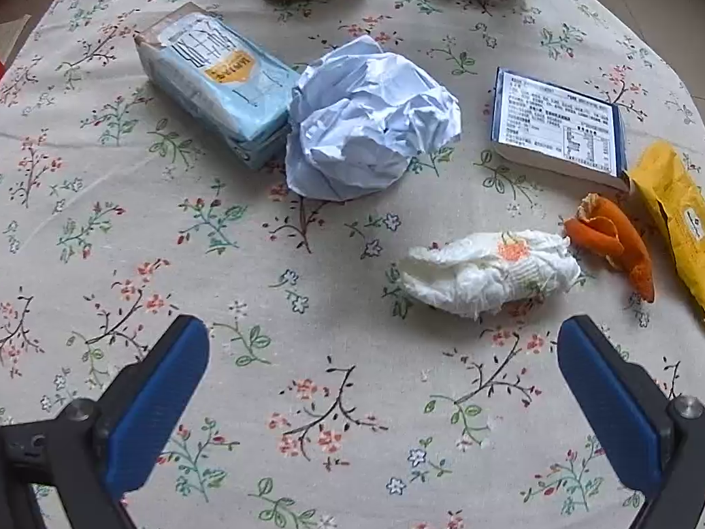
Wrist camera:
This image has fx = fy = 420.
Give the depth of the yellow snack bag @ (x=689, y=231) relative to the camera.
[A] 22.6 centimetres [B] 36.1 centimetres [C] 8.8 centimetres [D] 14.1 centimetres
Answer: A
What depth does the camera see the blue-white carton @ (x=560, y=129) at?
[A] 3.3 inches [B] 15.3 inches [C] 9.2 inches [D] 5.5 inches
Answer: C
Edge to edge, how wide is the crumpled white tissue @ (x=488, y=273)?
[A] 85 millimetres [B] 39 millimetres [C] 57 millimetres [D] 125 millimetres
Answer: B
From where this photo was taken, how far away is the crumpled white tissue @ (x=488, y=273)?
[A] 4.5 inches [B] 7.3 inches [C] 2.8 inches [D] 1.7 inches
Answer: B
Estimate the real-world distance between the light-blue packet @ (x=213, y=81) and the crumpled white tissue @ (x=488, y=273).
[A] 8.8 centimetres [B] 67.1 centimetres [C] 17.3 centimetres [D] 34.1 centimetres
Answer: C
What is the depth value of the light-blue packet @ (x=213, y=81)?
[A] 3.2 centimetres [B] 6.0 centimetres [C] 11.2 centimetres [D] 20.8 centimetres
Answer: D
